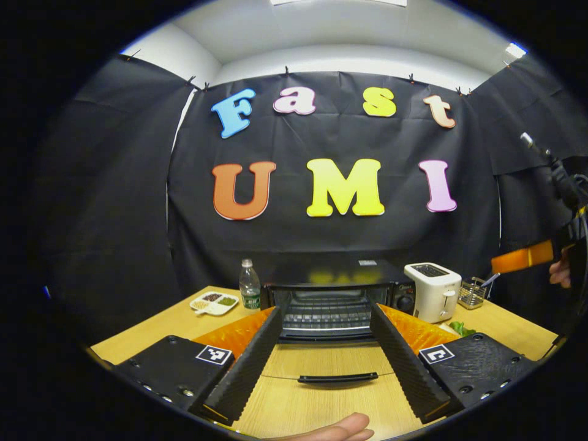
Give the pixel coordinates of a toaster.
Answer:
[433,290]

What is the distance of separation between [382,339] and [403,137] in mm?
980

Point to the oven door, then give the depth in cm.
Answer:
[331,370], 27.7 cm

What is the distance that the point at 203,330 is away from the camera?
42.3 centimetres

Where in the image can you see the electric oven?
(334, 299)

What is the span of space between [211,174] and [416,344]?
0.974m

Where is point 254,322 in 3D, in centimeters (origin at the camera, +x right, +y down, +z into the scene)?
(-3.1, 8.0, 11.8)

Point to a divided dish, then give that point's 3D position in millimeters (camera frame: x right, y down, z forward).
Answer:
(214, 302), at (-282, 308, 576)

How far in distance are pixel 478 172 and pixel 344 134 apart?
0.720 m

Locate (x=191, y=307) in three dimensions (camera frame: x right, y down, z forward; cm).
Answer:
(-36.8, 32.9, 54.3)

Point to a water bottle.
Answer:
(250, 285)

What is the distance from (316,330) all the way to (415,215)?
0.650m

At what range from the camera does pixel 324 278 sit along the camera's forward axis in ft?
1.301

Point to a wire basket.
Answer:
(473, 293)

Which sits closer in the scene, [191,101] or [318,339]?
[318,339]

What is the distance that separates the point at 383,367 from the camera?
10.02 inches

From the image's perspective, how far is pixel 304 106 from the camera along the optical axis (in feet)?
2.763

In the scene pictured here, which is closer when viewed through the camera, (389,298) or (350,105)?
(389,298)

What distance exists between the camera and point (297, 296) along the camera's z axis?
56.0 centimetres

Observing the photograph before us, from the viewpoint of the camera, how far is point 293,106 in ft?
2.766

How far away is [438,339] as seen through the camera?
0.066m

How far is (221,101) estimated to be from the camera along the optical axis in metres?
0.868

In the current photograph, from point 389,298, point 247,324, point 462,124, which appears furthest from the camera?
point 462,124
